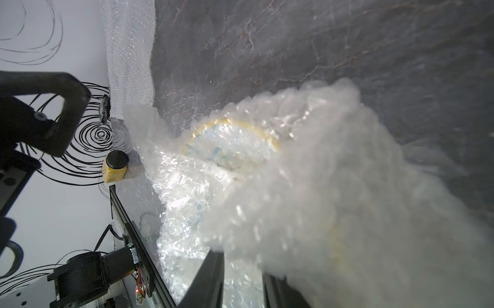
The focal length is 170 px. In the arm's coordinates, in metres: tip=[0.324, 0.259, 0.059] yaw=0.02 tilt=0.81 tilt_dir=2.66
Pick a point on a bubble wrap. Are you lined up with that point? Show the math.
Bubble wrap: at (129, 16)
Where the gripper would land if lowered straight down: (289, 218)
Gap right in the picture ≈ -0.305 m
Gap up in the picture ≈ 0.250 m
Picture right, in the arm's axes = (cos(yaw), sin(yaw)) = (cos(0.02), sin(0.02)) = (1.000, 0.020)
Picture up, in the arm's axes = (-sin(yaw), cos(yaw)) = (-0.020, 1.000)
Move = gap right × picture right + gap up × picture up = -0.305 × (1.000, 0.020) + 0.250 × (-0.020, 1.000) = (-0.310, 0.244) m
New position = tip + move = (0.324, 0.259) + (-0.310, 0.244) = (0.014, 0.503) m
Distance to move = √((-0.310)² + 0.244²) = 0.395 m
Lined up (within 0.02 m)? 0.395 ≥ 0.02, so no
